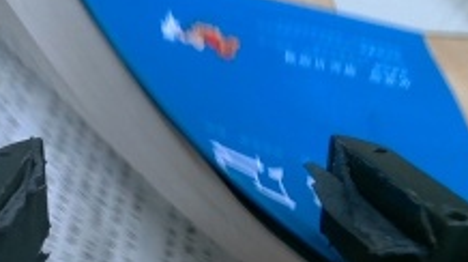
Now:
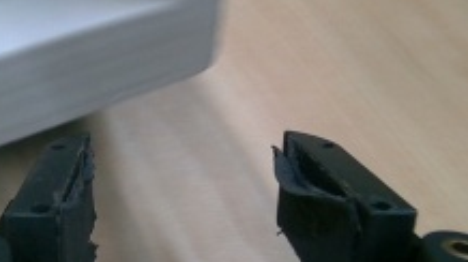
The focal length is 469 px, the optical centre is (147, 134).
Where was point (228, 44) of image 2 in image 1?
hidden
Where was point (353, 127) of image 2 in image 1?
out of view
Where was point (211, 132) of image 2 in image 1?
out of view
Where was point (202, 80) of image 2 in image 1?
hidden
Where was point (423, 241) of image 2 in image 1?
on the gripper
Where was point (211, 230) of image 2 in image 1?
out of view
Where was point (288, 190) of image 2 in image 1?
on the gripper
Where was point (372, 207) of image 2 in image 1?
on the gripper
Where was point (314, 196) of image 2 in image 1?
on the gripper
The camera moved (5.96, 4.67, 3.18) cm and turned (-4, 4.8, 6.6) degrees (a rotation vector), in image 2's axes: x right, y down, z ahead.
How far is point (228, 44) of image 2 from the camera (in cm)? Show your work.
Match in image 1: hidden, so can't triangulate
Estimated depth ≈ 17.8 cm
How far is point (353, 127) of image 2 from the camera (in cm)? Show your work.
Match in image 1: out of view, so can't triangulate
Estimated depth ≈ 16.7 cm
